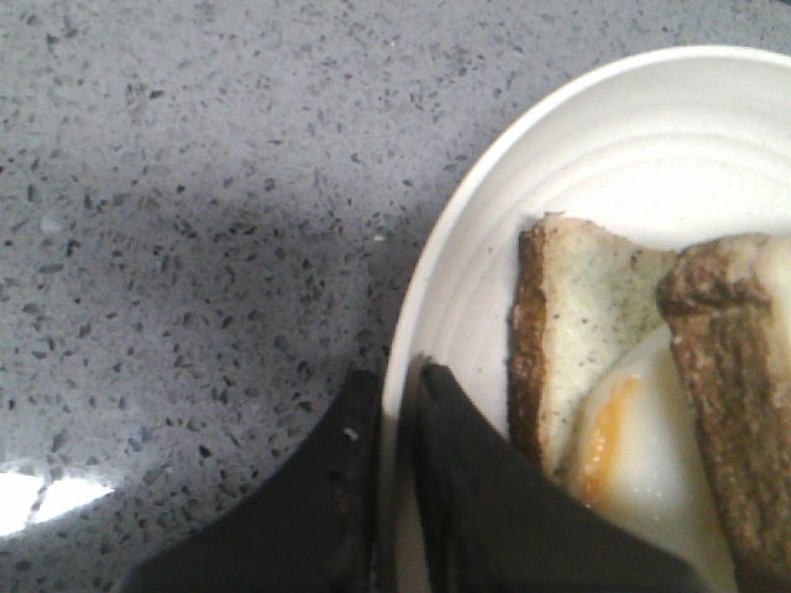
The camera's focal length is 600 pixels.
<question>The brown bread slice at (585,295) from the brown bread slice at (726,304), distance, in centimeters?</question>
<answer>Around 3.4 cm</answer>
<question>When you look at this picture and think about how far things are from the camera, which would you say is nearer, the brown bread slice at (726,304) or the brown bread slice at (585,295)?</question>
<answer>The brown bread slice at (726,304)</answer>
